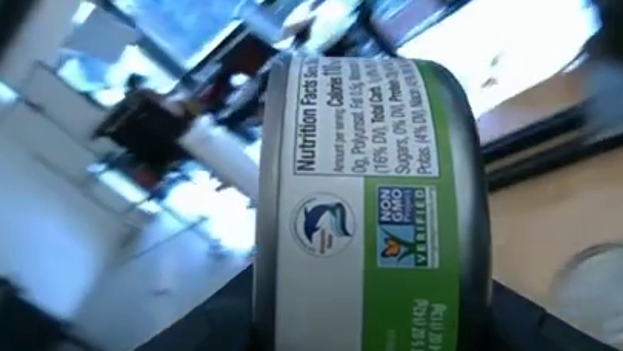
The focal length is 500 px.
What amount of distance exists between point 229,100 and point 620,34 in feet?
7.142

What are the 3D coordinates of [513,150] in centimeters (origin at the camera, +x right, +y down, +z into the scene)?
(24.9, -3.1, 61.4)

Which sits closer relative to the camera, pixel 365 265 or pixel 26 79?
pixel 365 265

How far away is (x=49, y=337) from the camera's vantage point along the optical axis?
3.198 m

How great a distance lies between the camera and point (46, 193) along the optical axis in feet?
13.873

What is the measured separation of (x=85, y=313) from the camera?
14.370 ft

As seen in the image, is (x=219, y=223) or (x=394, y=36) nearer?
(x=394, y=36)

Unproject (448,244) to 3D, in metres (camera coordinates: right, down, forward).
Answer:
(0.020, 0.010, 0.074)

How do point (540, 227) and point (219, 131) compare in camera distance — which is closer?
point (540, 227)

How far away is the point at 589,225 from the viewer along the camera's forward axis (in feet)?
1.566

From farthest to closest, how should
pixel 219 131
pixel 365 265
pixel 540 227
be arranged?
pixel 219 131 → pixel 540 227 → pixel 365 265

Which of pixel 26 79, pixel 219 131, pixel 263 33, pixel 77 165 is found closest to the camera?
pixel 219 131

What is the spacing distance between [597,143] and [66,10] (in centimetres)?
401.8

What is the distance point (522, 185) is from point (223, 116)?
6.219 feet

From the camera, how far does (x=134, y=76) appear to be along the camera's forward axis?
2.281m

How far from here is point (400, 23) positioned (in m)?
2.141

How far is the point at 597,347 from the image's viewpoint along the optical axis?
64mm

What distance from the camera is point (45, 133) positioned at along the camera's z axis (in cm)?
412.1

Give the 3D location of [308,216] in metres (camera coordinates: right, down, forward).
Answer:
(0.000, 0.006, 0.074)

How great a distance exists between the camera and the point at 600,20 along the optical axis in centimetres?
43.7

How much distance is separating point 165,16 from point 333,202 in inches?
154.80

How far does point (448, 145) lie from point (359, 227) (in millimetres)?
21
